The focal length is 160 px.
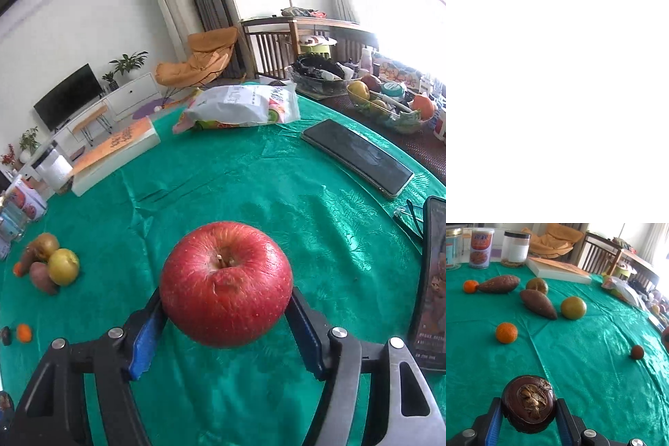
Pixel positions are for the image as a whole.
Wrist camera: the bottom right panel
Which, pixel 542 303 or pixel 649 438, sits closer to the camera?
pixel 649 438

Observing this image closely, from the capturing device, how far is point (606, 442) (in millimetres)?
66

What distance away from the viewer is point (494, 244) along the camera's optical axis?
2251 millimetres

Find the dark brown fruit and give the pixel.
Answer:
[528, 406]

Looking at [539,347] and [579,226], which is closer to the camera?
[539,347]

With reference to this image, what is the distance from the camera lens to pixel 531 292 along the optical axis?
30.5 cm

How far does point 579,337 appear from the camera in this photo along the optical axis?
30.8 cm

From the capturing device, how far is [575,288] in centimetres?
49.5

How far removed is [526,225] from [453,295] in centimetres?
279.4

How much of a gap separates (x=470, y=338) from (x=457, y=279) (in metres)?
0.228

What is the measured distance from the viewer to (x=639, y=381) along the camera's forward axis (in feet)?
0.920

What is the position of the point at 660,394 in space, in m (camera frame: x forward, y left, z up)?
(0.278, -0.226, -0.113)

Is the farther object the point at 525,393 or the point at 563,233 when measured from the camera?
the point at 563,233

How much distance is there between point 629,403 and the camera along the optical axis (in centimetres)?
23.0

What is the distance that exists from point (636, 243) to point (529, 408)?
3.665m

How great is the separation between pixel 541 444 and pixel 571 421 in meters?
0.090

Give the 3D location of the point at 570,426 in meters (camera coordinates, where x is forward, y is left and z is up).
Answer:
(0.081, -0.009, -0.051)

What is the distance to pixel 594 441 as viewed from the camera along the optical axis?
0.068 meters
